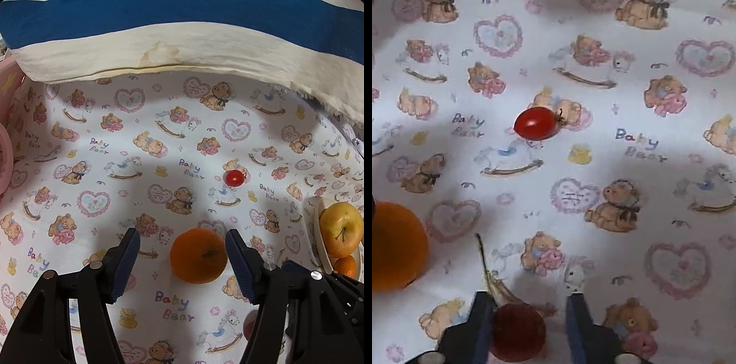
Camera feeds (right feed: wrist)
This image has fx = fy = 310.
### Can the hand, opened 0.05 m, get around the cherry tomato @ (536, 122)? (yes/no)
yes

